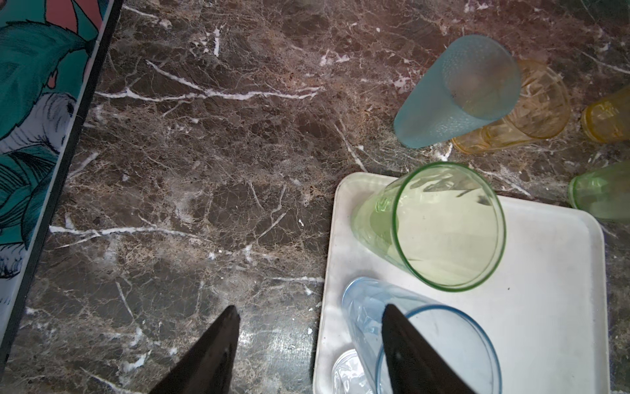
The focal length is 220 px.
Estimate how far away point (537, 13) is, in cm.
36.4
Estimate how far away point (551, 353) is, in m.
0.29
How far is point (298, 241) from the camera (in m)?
0.28
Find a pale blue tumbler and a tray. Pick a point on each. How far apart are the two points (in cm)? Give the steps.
Pale blue tumbler: at (467, 92), depth ≈ 20.0 cm
Tray: at (536, 307), depth ≈ 29.8 cm
Offset in the image plane ≈ 28.2 cm
Depth offset = 29.8 - 20.0 = 9.8 cm
Straight-line distance = √(offset in the image plane² + depth offset²) = √(28.2² + 9.8²) = 29.9 cm
